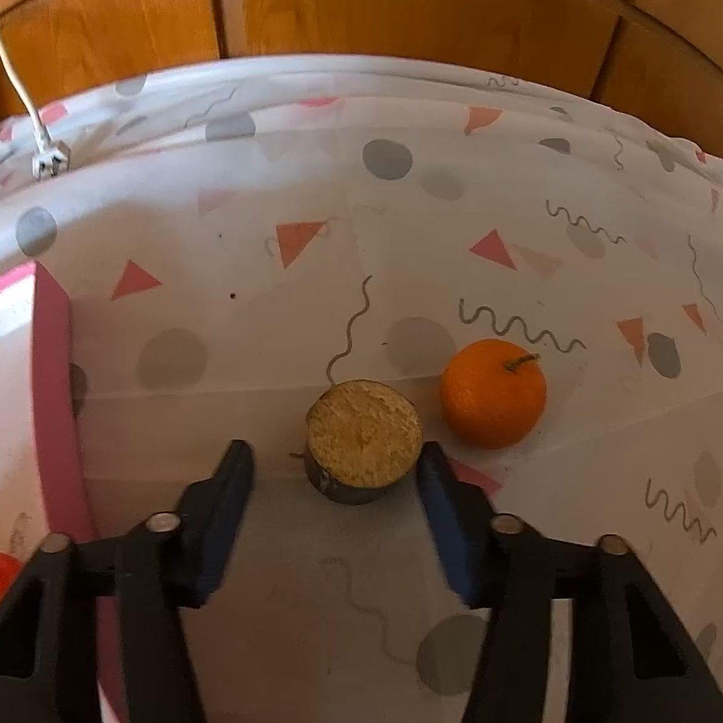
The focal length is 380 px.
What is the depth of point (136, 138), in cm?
23.4
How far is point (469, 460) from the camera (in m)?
0.131
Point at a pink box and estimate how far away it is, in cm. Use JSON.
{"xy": [53, 413], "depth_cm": 11.0}
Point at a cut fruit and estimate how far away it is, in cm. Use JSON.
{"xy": [364, 443], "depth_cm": 10.9}
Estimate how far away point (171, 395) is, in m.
0.139
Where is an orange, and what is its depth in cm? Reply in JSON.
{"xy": [493, 394], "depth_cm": 11.4}
